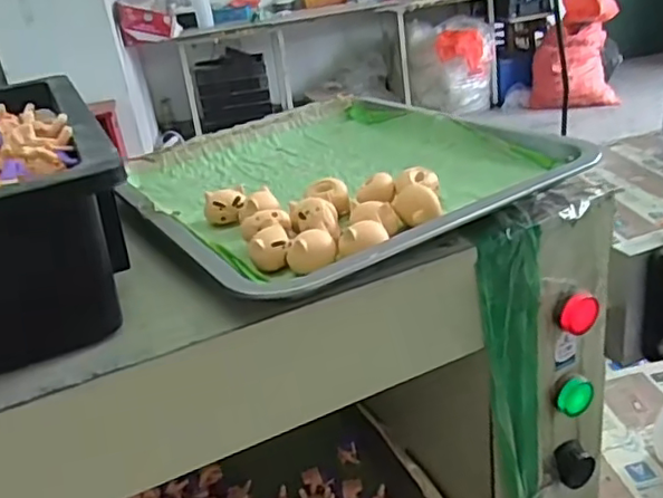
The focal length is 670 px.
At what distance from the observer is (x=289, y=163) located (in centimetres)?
55.3

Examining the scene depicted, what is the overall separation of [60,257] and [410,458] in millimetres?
368

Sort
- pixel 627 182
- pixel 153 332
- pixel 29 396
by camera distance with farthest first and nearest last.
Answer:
pixel 627 182 > pixel 153 332 > pixel 29 396

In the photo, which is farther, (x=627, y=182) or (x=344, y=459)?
(x=627, y=182)

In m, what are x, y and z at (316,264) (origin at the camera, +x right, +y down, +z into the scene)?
(-0.008, 0.008, 0.365)

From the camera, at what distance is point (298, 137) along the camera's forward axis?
60.6 cm

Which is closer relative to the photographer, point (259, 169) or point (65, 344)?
point (65, 344)

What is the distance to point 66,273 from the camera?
313mm

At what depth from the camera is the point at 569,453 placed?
1.566 feet

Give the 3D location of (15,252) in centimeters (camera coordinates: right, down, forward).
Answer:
(-14.0, 0.2, 29.6)

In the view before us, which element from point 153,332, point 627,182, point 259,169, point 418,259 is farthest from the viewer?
point 627,182

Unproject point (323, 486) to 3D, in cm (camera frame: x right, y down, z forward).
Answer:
(-0.7, 20.4, 57.4)

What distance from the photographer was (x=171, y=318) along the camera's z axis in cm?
34.7

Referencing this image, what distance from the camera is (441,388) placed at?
0.591 m

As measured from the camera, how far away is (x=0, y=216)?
28.4cm

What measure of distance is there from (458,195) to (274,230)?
13.4cm

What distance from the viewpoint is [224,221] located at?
1.471 feet

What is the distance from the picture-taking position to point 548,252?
0.405 metres

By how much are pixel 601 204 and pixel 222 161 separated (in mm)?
312

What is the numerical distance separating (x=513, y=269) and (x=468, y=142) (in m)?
0.147

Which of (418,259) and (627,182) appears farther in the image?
(627,182)

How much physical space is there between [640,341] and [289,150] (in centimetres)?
35.5

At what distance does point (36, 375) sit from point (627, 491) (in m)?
0.477
